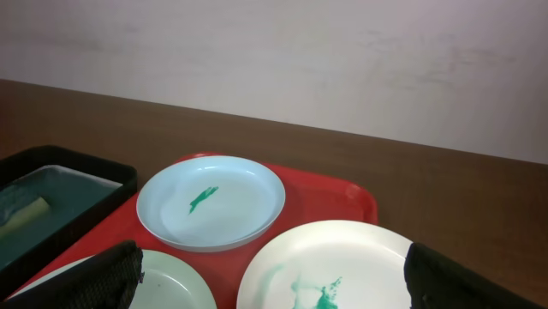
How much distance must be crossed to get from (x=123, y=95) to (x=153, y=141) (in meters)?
0.291

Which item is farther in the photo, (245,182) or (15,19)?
(15,19)

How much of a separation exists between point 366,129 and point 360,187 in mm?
240

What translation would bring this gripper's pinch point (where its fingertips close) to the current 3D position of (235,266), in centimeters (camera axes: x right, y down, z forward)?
(-3.8, 8.3, 19.6)

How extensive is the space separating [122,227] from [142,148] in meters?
0.212

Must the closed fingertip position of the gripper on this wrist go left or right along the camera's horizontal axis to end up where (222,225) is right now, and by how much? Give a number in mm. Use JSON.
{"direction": "left", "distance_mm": 60}

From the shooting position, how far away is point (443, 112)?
0.547 metres

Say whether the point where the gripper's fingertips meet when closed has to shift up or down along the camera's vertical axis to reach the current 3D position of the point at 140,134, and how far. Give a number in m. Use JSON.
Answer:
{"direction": "up", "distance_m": 0.073}

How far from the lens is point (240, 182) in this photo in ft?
1.370

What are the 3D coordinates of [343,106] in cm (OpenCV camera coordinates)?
(15.5, -10.0, 59.5)

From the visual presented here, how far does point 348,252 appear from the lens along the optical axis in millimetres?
303

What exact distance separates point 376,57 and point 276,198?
13.83 inches

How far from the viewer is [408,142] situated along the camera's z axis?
0.586m

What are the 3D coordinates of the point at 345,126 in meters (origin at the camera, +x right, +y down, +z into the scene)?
(0.163, -0.059, 0.613)

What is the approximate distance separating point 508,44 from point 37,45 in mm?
1064

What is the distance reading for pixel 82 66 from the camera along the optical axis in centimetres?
72.3

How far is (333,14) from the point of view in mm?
523

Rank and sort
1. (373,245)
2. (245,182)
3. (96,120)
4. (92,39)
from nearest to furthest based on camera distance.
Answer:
(373,245) → (245,182) → (96,120) → (92,39)

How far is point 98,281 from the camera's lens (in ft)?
0.240

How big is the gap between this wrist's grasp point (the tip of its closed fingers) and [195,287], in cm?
20.0

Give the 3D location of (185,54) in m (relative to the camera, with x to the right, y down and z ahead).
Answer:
(-0.198, -0.227, 0.635)

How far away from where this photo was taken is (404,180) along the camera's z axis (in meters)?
0.459

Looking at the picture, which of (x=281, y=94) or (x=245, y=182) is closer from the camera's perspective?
(x=245, y=182)

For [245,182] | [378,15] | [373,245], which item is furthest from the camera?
[378,15]

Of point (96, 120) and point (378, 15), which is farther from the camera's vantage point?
point (96, 120)

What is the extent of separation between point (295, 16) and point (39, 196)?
20.12 inches

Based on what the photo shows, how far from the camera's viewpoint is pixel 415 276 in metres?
0.088
